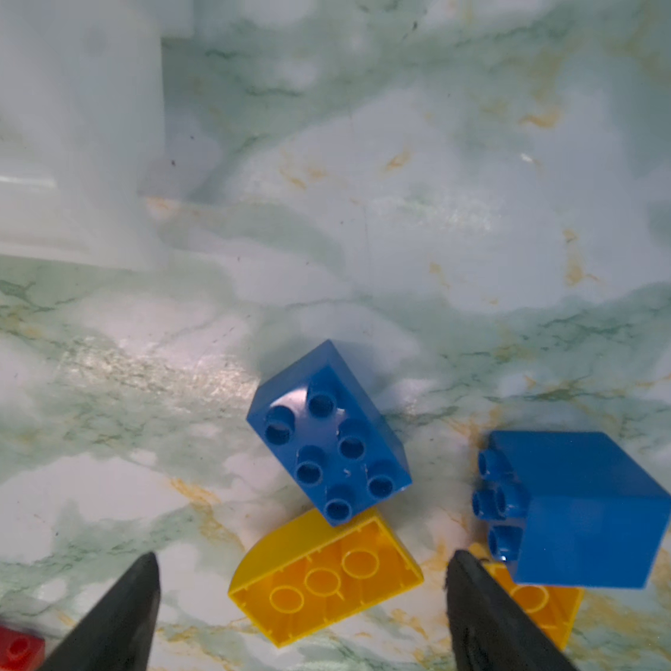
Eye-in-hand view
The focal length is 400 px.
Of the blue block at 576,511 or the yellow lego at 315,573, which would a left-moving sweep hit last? The yellow lego.
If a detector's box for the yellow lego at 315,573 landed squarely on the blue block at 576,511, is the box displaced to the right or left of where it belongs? Right.
